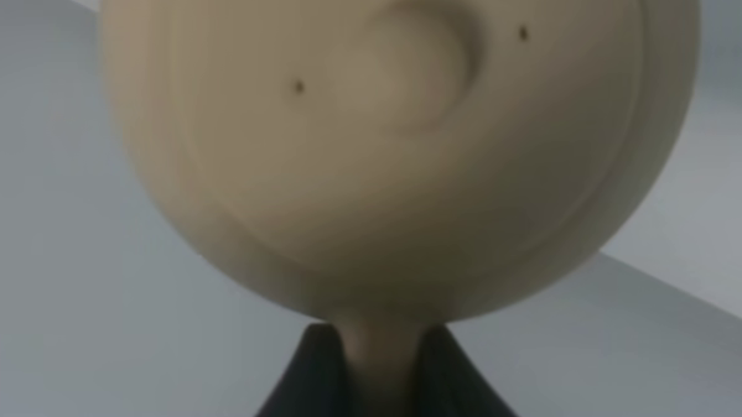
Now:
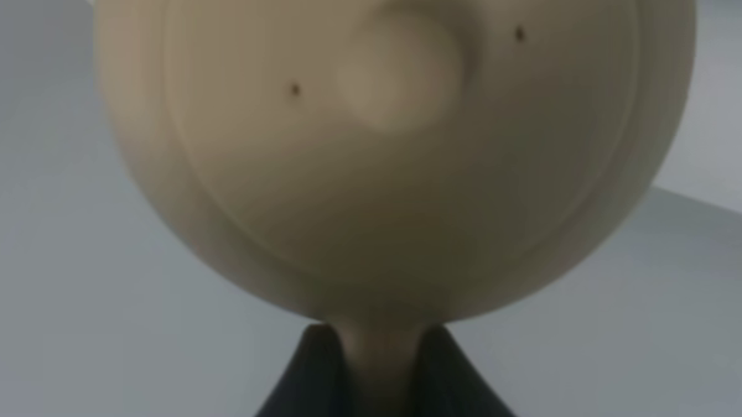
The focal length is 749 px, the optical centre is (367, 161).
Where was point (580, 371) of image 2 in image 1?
hidden
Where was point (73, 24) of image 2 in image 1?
out of view
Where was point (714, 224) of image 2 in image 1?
[602, 272]
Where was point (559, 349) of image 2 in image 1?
hidden
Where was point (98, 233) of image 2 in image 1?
out of view
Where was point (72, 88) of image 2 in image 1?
out of view
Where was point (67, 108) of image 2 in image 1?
out of view
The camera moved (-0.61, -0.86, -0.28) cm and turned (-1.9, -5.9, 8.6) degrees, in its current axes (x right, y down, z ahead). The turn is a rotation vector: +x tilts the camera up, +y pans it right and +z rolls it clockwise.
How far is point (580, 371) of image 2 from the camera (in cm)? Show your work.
Match in image 1: hidden, so can't triangulate
Depth by eye ≈ 36.5 cm
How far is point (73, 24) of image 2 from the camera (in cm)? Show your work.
Match in image 1: out of view, so can't triangulate
Depth by eye ≈ 46.0 cm
